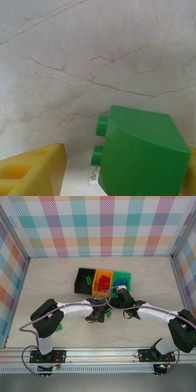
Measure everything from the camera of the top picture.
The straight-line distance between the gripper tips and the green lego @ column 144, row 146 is 3.5 cm.
